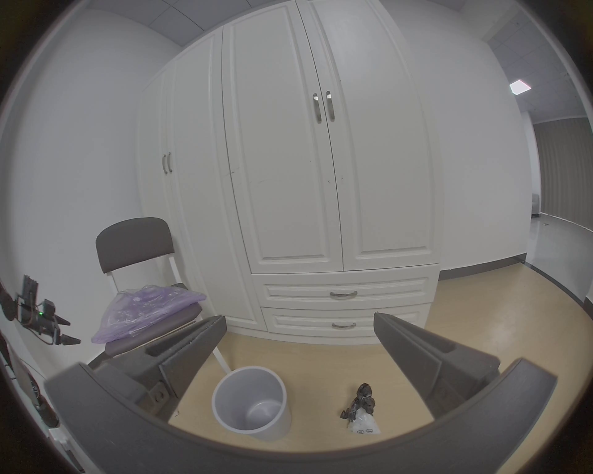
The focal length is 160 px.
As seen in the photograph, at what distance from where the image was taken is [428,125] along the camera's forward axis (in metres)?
0.381

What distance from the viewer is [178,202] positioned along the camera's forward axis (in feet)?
2.284

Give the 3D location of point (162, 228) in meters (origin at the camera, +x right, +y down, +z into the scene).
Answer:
(-0.662, -0.044, 0.649)

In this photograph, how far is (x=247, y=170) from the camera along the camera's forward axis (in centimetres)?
57.5

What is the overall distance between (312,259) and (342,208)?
22.2 centimetres

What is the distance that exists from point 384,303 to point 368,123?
2.226 feet

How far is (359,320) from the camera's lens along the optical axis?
64.0 centimetres

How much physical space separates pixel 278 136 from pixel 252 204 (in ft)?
0.896

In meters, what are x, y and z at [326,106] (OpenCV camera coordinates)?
(0.102, -0.449, 0.449)

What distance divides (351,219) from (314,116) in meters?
0.383

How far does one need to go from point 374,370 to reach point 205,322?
0.812m

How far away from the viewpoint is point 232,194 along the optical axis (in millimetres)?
616

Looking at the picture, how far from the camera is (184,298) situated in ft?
1.557

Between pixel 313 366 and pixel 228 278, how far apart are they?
0.590 meters

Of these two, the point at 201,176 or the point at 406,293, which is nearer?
the point at 406,293

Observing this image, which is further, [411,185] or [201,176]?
[201,176]

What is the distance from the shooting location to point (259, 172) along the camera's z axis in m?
0.567

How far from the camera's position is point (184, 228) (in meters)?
0.730

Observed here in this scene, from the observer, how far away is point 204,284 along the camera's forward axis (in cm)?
80.6

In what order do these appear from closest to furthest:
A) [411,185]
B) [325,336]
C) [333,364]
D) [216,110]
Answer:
1. [411,185]
2. [216,110]
3. [333,364]
4. [325,336]

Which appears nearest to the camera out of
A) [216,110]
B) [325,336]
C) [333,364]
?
[216,110]

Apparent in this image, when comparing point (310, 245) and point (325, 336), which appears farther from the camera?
point (325, 336)

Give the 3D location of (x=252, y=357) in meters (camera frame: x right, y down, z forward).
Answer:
(-0.230, 0.631, 0.704)
